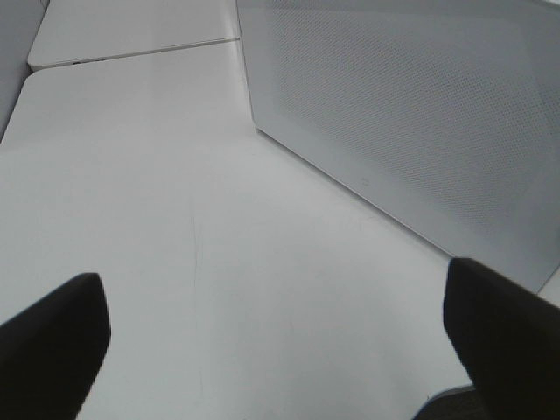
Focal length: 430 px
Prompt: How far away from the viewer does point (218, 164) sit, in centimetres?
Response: 52.4 cm

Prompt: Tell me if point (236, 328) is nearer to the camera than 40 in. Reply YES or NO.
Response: YES

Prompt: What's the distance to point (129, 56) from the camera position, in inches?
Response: 27.4 in

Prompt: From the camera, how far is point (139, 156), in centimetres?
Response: 54.4 cm

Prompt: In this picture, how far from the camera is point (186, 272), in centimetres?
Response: 43.0 cm

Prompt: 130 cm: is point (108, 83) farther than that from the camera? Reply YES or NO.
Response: NO

